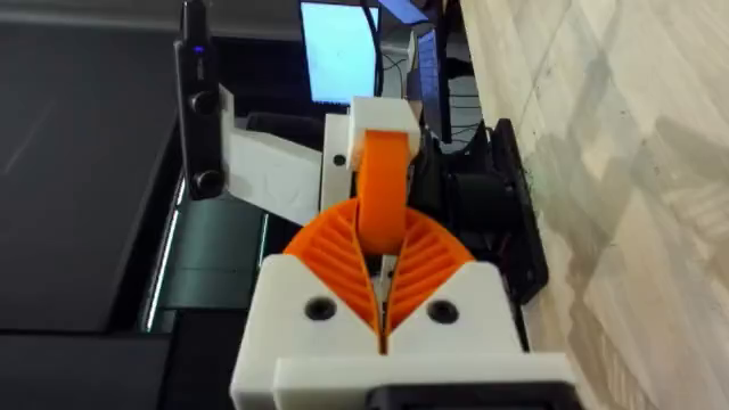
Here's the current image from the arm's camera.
| measured depth of the point at <90, 383> | 2.1 metres |
| more distant: the point at <147, 100> or the point at <2, 263> | The point at <147, 100> |
| nearest to cam (the point at <203, 319>|the point at <254, 101>) | The point at <203, 319> |
